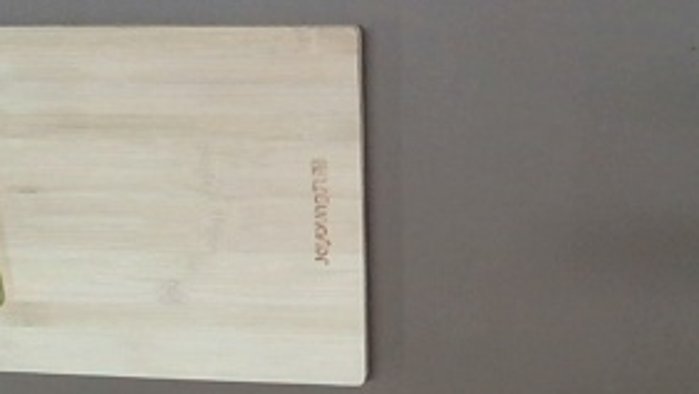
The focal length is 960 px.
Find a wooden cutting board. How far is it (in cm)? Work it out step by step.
Location: (169, 174)
Endpoints: (112, 28), (112, 375)
Size in the image = 375 − 28 = 347 px
Physical size ≈ 23.7 cm
Depth = focal length × physical size ÷ size in the image = 960 × 23.7 ÷ 347 = 65.6 cm
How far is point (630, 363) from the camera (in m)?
0.64
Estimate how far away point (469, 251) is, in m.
0.63
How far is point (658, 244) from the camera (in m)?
0.62
